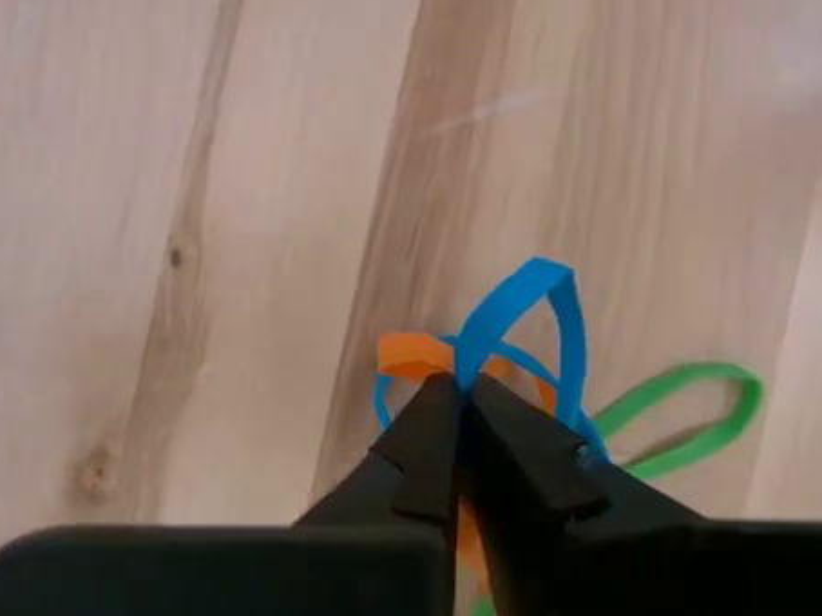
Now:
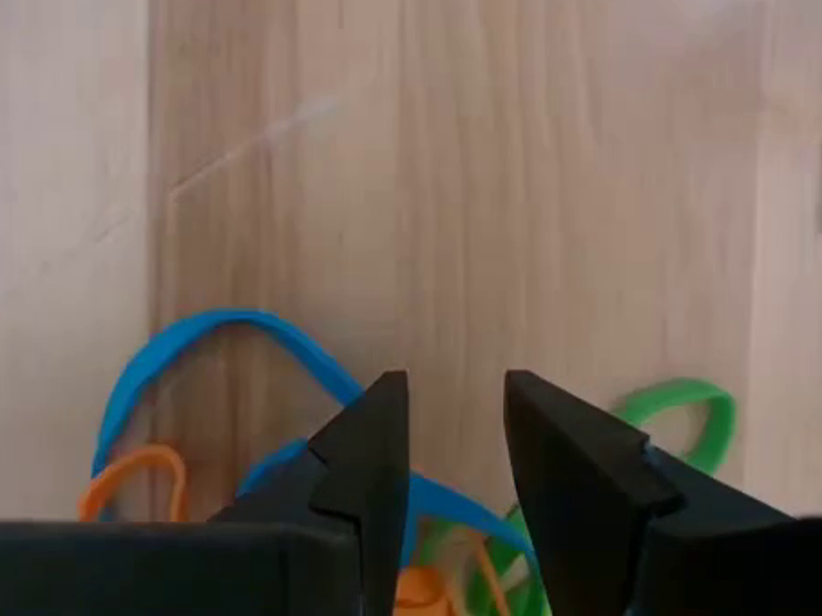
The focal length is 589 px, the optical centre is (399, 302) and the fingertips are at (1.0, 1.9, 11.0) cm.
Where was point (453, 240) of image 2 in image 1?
[582, 215]
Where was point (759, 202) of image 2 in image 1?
[808, 243]
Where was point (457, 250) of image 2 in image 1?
[583, 223]
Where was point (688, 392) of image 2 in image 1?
[727, 372]
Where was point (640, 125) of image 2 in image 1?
[728, 165]
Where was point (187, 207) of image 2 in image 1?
[412, 150]
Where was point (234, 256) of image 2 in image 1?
[435, 189]
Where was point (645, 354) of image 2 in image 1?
[701, 335]
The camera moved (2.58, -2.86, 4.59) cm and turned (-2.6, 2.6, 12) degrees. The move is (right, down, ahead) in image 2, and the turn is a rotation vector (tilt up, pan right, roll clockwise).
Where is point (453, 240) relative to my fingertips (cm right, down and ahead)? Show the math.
In image 1: (582, 215)
Lens distortion: small
Without the rotation = (582, 215) rotated by (2.6, -2.6, -12) degrees = (530, 156)
Parallax in y = 156 - 240 = -84 px
Pixels from centre = 156 - 302 = -146 px
Depth = (focal length * move down - pixels from centre * move ahead) / parallax = (589 * (-2.86) - (-146) * 4.59) / (-84) = (-1684.54 - (-670.14)) / (-84) = -1014.4 / (-84) = 12.1 cm
Right of the camera = (x - centre x) * depth / focal length = (453 - 399) * 12.1 / 589 = 1.1 cm
Down from the camera = (y - centre y) * depth / focal length = (240 - 302) * 12.1 / 589 = -1.3 cm
From the fingertips = (right, down, depth) - fingertips = (1.1, -1.3, 12.1) - (1.0, 1.9, 11.0) = (0.1, -3.2, 1.1) cm
Between the fingers? no
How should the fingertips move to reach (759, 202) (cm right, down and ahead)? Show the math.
In image 1: (808, 243)
Lens distortion: small
Without the rotation = (808, 243) rotated by (2.6, -2.6, -12) degrees = (750, 139)
Parallax in y = 139 - 202 = -63 px
Pixels from centre = 139 - 302 = -163 px
Depth = (focal length * move down - pixels from centre * move ahead) / parallax = (589 * (-2.86) - (-163) * 4.59) / (-63) = (-1684.54 - (-748.17)) / (-63) = -936.37 / (-63) = 14.9 cm
Right of the camera: about 9.3 cm
Down from the camera: about -2.6 cm
From the fingertips = (right, down, depth) - fingertips = (9.3, -2.6, 14.9) - (1.0, 1.9, 11.0) = (8.3, -4.5, 3.9) cm
Between the fingers? no
